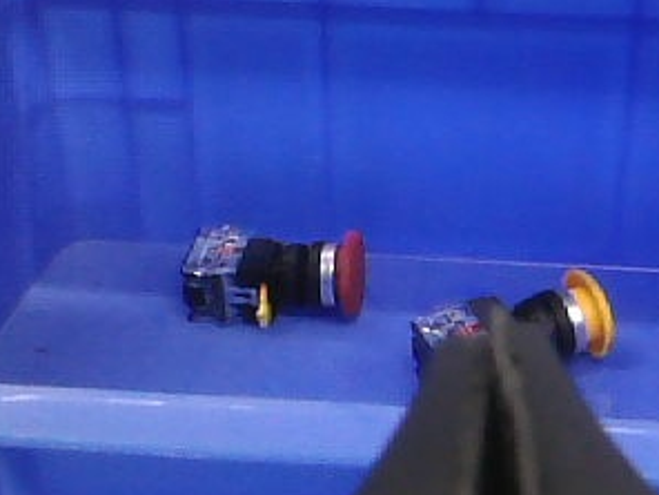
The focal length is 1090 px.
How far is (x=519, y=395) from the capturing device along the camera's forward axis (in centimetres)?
9.7

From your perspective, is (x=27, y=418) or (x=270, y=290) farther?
(x=270, y=290)

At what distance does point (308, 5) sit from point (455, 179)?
107mm

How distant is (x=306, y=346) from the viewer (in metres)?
0.49

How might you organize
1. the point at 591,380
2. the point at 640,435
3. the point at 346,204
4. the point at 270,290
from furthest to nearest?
the point at 346,204 > the point at 270,290 > the point at 591,380 > the point at 640,435

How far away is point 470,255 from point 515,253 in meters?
0.02

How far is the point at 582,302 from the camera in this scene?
458 millimetres

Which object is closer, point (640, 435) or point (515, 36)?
point (640, 435)

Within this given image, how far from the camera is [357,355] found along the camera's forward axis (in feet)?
1.58

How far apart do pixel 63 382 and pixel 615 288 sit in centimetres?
24.5

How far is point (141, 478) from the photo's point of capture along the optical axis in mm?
216

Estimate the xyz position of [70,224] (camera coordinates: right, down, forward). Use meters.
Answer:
(-0.123, -0.013, 0.553)

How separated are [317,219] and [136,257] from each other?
8.8 centimetres

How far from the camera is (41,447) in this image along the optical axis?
0.20m

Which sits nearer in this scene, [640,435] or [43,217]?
[640,435]

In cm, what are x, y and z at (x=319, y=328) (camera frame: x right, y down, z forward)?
(-0.4, 3.6, 49.9)

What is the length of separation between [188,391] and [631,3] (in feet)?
0.81

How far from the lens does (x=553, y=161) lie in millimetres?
502

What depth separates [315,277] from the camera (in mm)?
493

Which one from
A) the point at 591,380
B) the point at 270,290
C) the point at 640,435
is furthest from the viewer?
the point at 270,290

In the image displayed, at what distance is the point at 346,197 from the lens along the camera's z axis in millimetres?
530

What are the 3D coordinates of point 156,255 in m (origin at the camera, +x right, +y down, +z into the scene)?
(-0.082, 0.003, 0.551)

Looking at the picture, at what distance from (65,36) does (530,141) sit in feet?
0.71
